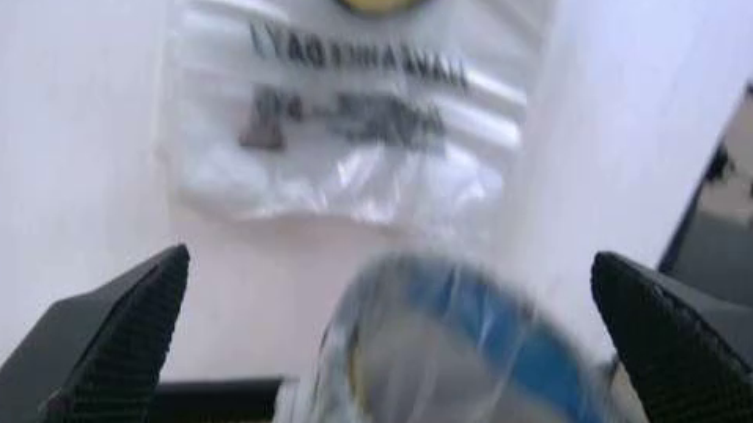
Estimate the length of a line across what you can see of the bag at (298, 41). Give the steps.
True span ≈ 30.0 cm
Edges: (169, 28), (538, 67)
Span in pixels = √((538 - 169)² + (67 - 28)²) = 371 px
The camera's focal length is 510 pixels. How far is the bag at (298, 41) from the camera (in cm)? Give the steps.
Depth = focal length × true span / span in pixels = 510 × 30.0 / 371 = 41.2 cm
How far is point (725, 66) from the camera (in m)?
0.589
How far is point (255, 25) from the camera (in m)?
0.386
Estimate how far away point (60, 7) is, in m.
0.369
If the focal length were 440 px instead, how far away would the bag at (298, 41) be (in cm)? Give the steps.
Depth = focal length × true span / span in pixels = 440 × 30.0 / 371 = 35.6 cm
